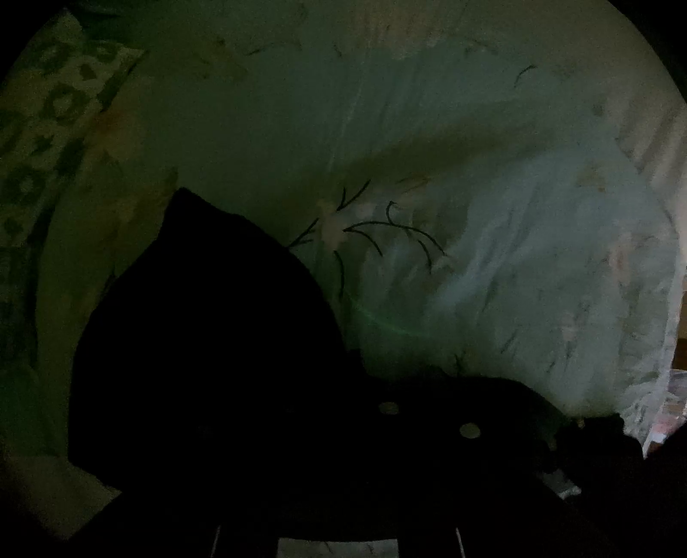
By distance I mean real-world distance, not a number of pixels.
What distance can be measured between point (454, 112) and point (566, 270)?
163 mm

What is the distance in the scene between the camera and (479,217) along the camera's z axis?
16.4 cm

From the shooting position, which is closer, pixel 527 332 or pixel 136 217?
pixel 136 217

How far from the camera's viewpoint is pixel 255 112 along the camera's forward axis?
0.142 metres

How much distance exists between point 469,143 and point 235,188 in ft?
0.537

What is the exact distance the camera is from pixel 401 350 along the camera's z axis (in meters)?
0.179

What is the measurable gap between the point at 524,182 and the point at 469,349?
139mm

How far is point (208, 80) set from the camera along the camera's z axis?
0.132 metres

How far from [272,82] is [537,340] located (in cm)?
29.4

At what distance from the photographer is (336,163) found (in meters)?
0.154

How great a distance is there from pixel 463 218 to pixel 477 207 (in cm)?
1.4

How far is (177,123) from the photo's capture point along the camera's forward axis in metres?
0.135

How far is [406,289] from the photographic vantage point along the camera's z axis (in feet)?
0.563

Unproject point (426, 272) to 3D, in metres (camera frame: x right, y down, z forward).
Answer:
(0.057, -0.011, 0.170)

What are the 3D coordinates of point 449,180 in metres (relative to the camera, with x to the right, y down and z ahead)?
(0.074, -0.074, 0.159)

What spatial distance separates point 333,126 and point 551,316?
0.762ft

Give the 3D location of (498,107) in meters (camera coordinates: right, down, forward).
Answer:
(0.126, -0.145, 0.146)

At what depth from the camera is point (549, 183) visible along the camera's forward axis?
15.6 centimetres

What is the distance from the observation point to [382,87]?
5.69 inches
